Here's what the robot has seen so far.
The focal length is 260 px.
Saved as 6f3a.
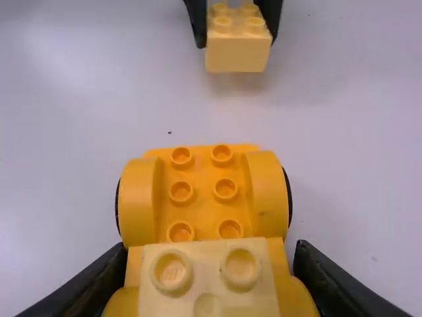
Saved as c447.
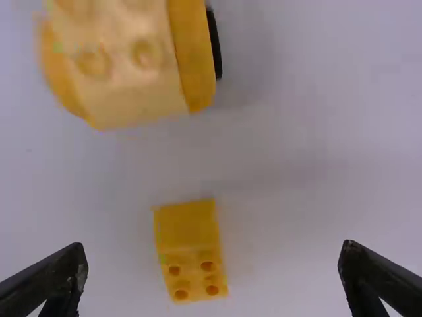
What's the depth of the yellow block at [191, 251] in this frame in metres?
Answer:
That's 0.120 m.
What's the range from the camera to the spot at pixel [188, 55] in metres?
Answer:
Maybe 0.078 m.
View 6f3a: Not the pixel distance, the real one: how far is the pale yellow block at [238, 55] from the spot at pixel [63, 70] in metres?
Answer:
The distance is about 0.132 m.
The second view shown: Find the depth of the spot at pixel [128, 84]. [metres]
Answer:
It's 0.077 m away.
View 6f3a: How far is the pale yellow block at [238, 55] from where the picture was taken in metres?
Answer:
0.133 m from the camera.
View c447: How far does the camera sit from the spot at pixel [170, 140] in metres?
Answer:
It's roughly 0.124 m from the lens.
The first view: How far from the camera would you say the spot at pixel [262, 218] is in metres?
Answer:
It's about 0.083 m away.
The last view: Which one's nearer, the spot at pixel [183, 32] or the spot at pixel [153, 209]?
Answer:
Closer: the spot at pixel [183, 32]
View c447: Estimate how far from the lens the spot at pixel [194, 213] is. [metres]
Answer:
Maybe 0.132 m.
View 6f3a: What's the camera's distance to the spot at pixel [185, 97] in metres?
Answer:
It's 0.160 m away.
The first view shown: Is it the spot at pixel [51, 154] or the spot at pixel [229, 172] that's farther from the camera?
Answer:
The spot at pixel [51, 154], by depth.
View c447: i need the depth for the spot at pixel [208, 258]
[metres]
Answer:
Looks like 0.123 m.
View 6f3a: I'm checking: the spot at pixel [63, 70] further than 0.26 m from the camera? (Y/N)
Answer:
N
